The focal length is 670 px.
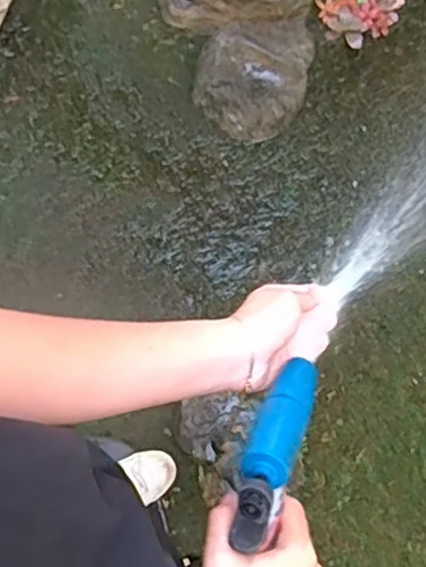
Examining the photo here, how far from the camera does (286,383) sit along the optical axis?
45.3 centimetres

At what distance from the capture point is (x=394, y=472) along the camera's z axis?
1111 millimetres

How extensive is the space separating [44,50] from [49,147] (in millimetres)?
223

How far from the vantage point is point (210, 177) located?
1.326 metres

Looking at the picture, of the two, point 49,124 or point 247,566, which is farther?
point 49,124

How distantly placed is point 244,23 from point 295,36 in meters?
0.111

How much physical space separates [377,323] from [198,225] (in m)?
0.389

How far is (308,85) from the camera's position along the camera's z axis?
53.55 inches

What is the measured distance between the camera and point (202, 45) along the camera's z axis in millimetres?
1400

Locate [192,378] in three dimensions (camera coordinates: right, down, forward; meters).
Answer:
(-0.012, 0.061, 0.431)

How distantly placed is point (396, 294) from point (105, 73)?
75.2 cm

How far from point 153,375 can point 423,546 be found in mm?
820

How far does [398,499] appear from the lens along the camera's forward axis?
1.090m

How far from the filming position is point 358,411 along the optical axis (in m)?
1.166

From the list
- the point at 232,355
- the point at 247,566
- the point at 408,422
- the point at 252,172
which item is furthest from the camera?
the point at 252,172

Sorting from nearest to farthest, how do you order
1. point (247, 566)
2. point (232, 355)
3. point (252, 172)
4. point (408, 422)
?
point (247, 566), point (232, 355), point (408, 422), point (252, 172)

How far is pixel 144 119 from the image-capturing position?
137.2 centimetres

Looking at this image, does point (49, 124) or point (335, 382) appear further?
point (49, 124)

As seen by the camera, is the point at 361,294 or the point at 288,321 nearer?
the point at 288,321

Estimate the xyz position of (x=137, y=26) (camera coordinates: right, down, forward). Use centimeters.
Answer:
(-16.0, -55.0, 143.5)

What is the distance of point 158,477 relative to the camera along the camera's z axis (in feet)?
3.753

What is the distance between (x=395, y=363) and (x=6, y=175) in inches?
32.97

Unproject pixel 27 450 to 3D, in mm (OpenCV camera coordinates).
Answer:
(-77, 70, 289)
